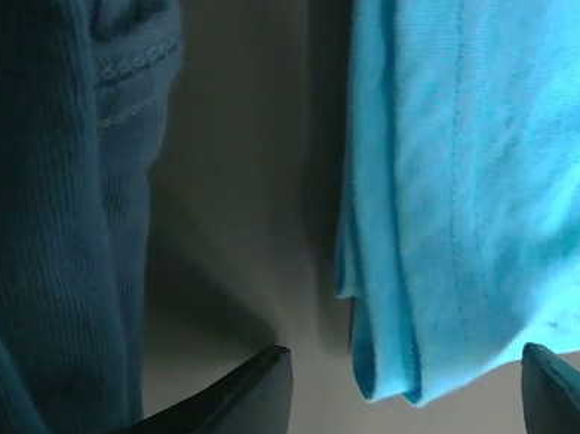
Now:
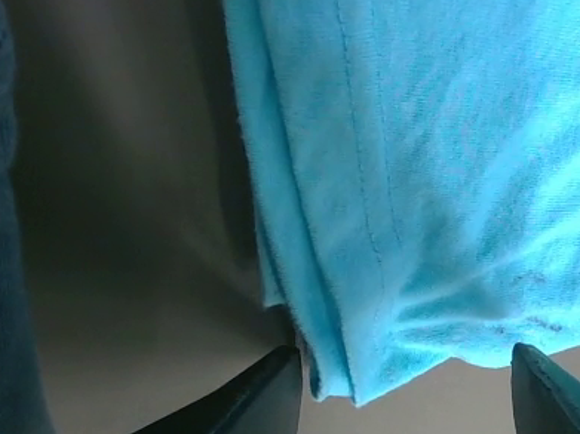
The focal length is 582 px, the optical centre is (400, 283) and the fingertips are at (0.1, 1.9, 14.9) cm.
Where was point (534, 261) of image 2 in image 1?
out of view
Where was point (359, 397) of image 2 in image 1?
[422, 397]
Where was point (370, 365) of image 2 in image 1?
[437, 364]
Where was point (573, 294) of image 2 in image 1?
out of view
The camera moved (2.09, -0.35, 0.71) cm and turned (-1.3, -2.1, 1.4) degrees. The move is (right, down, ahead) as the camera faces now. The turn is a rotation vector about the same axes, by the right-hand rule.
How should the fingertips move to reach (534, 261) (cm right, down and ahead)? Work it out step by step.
Same point in image 1: out of view, so can't triangulate
Depth ≈ 14.1 cm
Right of the camera = (x - centre x) × depth / focal length = (534 - 400) × 14.1 / 582 = 3.2 cm
Down from the camera = (y - centre y) × depth / focal length = (261 - 283) × 14.1 / 582 = -0.5 cm
Offset = (right, down, depth) - fingertips = (3.2, -0.5, 14.1) - (0.1, 1.9, 14.9) = (3.1, -2.4, -0.8) cm
Between the fingers? no
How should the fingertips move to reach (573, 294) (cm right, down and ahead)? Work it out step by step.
Same point in image 1: out of view, so can't triangulate
Depth ≈ 15.0 cm
Right of the camera = (x - centre x) × depth / focal length = (573 - 400) × 15.0 / 582 = 4.5 cm
Down from the camera = (y - centre y) × depth / focal length = (294 - 283) × 15.0 / 582 = 0.3 cm
Offset = (right, down, depth) - fingertips = (4.5, 0.3, 15.0) - (0.1, 1.9, 14.9) = (4.4, -1.6, 0.1) cm
Between the fingers? maybe
